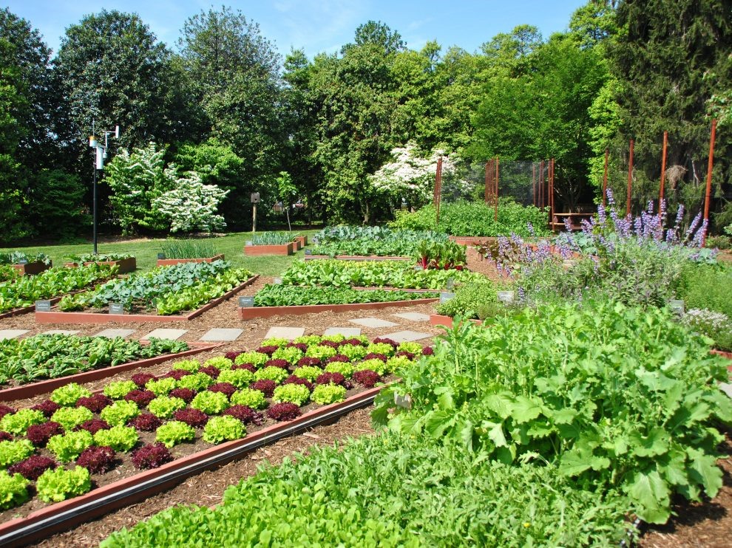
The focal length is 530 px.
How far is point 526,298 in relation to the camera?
5.91 meters

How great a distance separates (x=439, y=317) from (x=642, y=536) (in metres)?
4.19

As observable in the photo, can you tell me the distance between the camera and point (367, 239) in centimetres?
1375

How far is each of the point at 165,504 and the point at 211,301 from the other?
518 centimetres

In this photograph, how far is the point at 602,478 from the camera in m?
2.51

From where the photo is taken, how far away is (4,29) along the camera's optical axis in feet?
71.5

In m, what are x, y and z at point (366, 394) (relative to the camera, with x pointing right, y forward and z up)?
(0.00, 4.20, -0.95)

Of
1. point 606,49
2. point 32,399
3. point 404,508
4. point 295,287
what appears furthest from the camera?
point 606,49

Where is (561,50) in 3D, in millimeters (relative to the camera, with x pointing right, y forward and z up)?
(9093, 24766, 10400)

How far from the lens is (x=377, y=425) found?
127 inches

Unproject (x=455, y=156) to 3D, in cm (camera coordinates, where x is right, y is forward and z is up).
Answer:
(428, 2558, 566)

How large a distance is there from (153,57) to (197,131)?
12.4ft

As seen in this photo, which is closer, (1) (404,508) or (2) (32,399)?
(1) (404,508)

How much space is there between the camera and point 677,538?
7.93ft

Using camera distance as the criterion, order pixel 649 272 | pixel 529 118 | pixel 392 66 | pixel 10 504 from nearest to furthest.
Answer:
pixel 10 504 → pixel 649 272 → pixel 529 118 → pixel 392 66

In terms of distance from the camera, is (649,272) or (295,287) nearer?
(649,272)

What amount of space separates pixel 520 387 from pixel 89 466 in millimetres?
2457

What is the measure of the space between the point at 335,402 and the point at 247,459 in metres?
0.90

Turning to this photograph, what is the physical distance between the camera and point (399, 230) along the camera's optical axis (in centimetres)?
1553

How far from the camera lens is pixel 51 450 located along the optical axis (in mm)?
3357

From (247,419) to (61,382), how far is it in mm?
1979

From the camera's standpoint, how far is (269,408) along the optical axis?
397cm

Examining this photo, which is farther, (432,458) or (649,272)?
(649,272)
